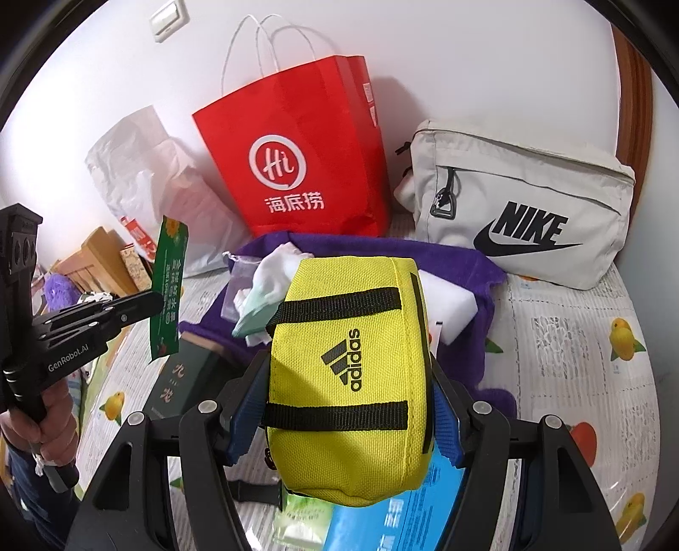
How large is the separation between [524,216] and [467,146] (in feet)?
0.341

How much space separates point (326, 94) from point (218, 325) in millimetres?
310

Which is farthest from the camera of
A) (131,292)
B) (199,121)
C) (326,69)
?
(131,292)

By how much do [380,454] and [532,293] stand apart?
0.978 ft

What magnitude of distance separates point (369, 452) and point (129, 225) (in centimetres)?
47.7

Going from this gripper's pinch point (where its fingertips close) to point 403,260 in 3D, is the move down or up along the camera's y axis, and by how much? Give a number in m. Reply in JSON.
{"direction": "up", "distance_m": 0.050}

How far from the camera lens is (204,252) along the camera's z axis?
1.312ft

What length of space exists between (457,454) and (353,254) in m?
0.321

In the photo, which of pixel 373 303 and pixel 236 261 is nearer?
pixel 373 303

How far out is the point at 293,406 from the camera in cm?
9.6

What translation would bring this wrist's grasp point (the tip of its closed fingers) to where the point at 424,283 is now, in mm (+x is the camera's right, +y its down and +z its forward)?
(82, -41, 136)

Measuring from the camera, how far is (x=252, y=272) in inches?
14.23

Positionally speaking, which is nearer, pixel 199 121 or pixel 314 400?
pixel 314 400

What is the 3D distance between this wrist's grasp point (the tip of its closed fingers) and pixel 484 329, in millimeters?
172

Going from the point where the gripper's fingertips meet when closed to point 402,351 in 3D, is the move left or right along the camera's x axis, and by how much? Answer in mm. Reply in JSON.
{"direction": "right", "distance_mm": 20}

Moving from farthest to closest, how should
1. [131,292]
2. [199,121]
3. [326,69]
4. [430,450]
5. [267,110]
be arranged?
1. [131,292]
2. [199,121]
3. [267,110]
4. [326,69]
5. [430,450]

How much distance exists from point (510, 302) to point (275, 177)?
1.125 feet

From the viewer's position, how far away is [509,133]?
0.220 metres

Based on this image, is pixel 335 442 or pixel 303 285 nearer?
pixel 335 442

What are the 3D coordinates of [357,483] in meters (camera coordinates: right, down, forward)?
(0.005, 0.072, 0.077)

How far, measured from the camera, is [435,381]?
0.089 m

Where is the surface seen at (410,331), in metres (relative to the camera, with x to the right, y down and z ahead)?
(0.025, 0.017, 0.099)

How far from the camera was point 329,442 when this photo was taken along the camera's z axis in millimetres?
86

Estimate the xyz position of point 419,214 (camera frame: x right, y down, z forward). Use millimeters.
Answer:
(102, -101, 338)

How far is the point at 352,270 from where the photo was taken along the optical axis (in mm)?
119

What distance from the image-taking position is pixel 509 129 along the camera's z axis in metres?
0.222

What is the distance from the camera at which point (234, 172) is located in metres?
0.334
